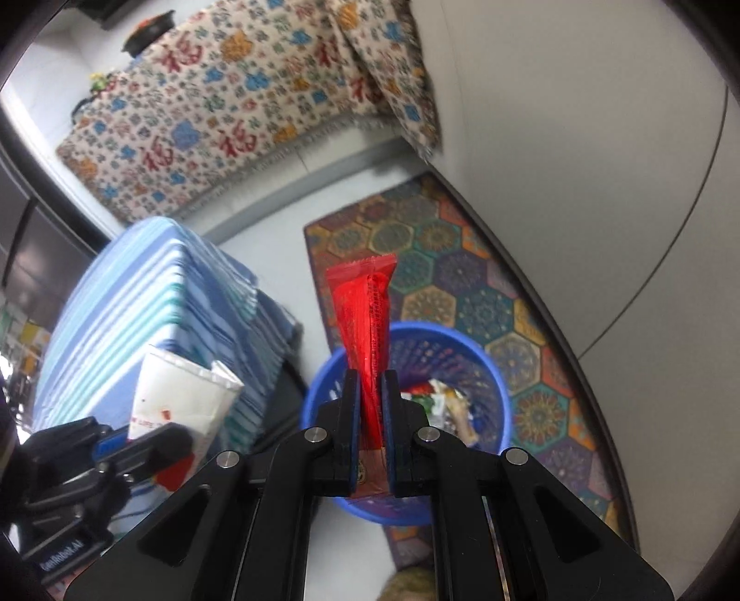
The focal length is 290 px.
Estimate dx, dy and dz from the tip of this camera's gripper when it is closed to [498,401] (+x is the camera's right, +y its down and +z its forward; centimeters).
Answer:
(15.7, 7.9, 17.4)

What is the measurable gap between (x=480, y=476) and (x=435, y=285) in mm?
638

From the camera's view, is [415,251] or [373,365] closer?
[373,365]

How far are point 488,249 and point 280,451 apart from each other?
72.5 cm

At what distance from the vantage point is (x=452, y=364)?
414mm

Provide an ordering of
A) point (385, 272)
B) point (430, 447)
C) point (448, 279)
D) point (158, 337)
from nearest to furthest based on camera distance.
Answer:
1. point (430, 447)
2. point (385, 272)
3. point (158, 337)
4. point (448, 279)

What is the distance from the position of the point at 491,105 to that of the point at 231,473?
19.75 inches

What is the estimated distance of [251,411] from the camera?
1.149 feet

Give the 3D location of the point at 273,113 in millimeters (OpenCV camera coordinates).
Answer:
(-281, -578, 681)

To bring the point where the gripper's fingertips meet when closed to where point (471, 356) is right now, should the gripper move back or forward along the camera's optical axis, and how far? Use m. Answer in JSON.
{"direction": "forward", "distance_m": 0.207}

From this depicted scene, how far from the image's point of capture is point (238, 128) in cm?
68.1

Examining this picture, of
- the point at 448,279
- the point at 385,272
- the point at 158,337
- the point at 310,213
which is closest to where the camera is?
the point at 385,272

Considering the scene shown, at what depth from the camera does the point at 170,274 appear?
24.6cm

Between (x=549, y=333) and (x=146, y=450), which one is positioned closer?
(x=146, y=450)

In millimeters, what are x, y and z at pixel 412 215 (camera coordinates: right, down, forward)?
(135, -271, 819)

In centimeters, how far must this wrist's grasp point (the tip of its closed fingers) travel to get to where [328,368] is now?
24.9

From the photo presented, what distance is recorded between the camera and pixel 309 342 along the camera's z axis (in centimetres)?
70.5

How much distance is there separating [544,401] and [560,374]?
69 millimetres

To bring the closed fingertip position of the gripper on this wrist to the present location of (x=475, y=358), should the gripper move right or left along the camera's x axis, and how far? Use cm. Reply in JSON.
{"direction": "right", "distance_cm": 13.3}

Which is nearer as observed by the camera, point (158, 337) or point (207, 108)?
point (158, 337)

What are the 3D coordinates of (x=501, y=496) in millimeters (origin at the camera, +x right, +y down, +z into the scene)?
(38, 54, 61)

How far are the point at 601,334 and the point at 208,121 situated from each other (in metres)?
1.052

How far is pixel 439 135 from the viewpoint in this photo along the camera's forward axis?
578 millimetres

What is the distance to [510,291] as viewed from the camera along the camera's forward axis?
615 millimetres

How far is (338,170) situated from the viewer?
0.960m

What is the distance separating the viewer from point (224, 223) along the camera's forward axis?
3.199 ft
